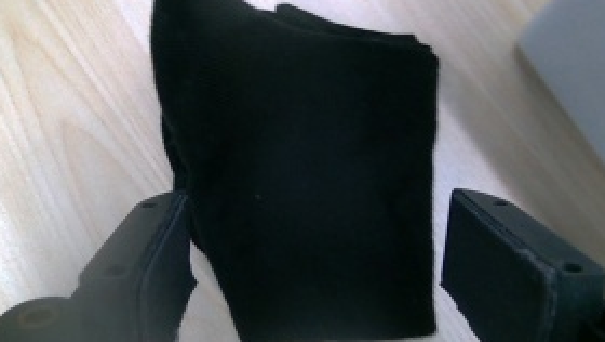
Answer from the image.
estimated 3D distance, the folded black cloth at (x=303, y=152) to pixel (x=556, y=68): 9 cm
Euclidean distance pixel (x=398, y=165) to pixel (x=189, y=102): 8 cm
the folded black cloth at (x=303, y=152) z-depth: 16 cm
